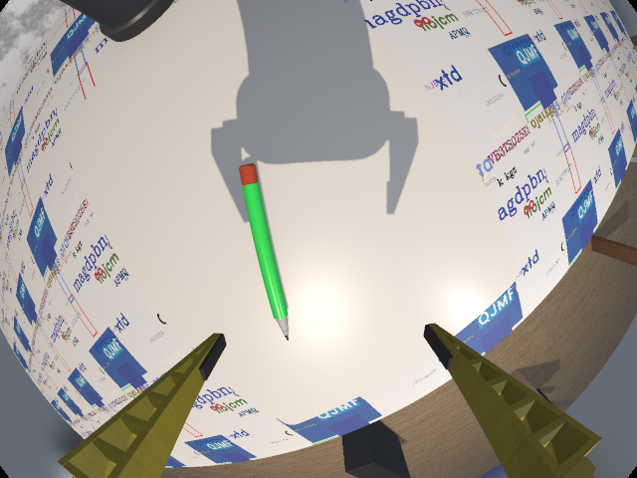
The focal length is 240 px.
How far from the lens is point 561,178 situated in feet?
0.509

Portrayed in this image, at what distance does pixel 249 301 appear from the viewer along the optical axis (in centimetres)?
17.4

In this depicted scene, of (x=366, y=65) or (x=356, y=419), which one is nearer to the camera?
(x=366, y=65)

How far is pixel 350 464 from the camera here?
83.5 cm

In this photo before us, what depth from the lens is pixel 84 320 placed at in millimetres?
182

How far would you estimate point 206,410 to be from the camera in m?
0.205

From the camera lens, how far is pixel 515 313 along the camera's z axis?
184 millimetres

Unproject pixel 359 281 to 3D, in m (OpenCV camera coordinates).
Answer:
(0.030, 0.030, 0.171)

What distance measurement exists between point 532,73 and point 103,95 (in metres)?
0.414

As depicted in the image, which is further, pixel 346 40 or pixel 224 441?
pixel 224 441

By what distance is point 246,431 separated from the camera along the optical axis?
21.2 centimetres

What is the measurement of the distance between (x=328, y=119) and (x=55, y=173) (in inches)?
11.61

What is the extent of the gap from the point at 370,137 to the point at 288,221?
0.260 ft

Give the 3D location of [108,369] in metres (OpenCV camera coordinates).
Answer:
(-0.270, 0.169, 0.198)

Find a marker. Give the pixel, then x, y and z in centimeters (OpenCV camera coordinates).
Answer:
(263, 244), at (-3.5, 0.4, 15.4)

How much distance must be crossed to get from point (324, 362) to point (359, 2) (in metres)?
0.299

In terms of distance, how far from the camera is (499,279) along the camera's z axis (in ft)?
0.573
